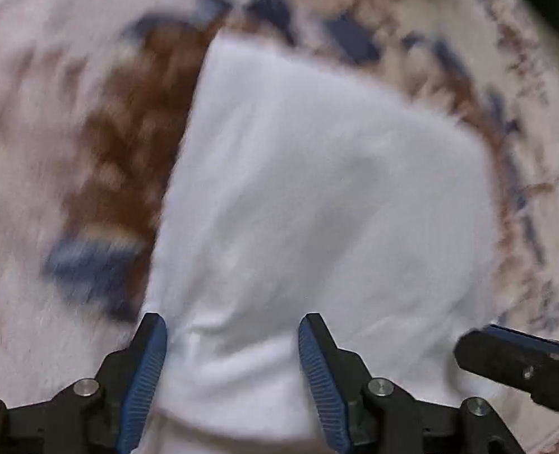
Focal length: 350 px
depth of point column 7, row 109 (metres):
0.103
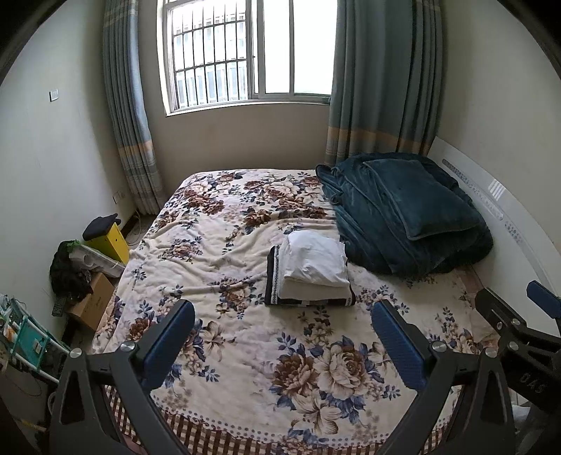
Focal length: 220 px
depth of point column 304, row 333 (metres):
0.633
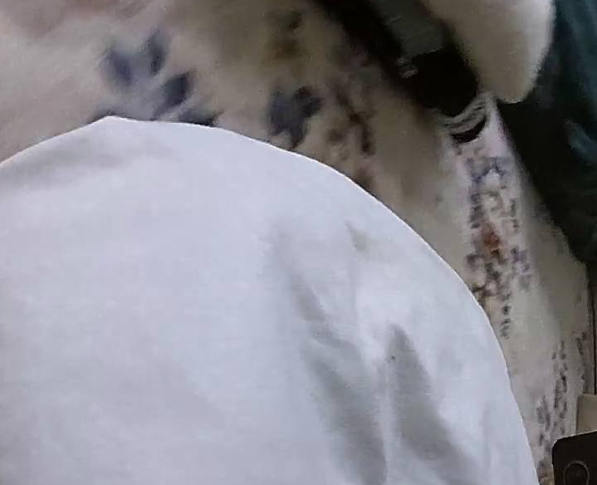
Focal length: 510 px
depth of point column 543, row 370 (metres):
0.553
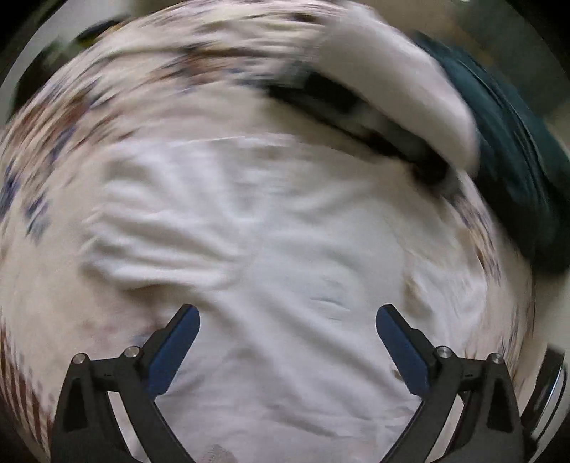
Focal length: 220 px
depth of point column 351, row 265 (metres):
0.222
